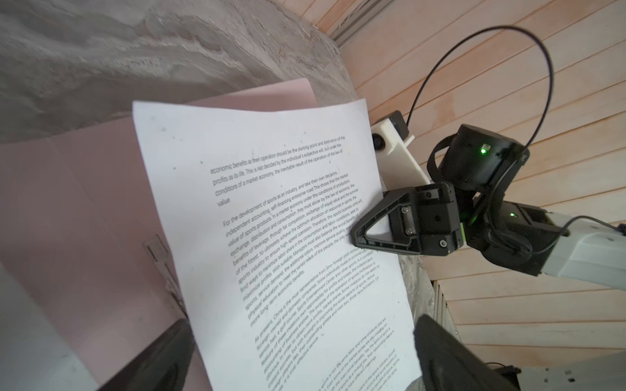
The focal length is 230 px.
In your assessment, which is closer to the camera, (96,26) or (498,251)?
(96,26)

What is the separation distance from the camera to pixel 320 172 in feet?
0.675

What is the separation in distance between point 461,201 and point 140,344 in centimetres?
33.4

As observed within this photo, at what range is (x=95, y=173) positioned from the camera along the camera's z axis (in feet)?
0.432

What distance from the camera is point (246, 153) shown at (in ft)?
0.524

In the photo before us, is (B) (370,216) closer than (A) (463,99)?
Yes

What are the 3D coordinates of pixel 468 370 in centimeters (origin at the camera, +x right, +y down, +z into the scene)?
(4.4, 4.7, 6.6)

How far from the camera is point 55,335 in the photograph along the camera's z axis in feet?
0.330

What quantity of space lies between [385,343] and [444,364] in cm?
18.3

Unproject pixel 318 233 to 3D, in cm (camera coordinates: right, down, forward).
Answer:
(0.4, 3.1, 19.6)

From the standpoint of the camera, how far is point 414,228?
0.237 meters

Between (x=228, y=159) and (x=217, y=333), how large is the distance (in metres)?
0.102

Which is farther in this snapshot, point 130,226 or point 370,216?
point 370,216

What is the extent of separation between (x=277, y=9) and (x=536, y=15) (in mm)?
525

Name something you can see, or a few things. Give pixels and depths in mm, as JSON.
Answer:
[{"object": "top sheet", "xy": [283, 237], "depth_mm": 173}]

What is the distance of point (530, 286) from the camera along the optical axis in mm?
606

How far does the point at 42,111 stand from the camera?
122 millimetres

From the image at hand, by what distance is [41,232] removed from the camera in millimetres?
107
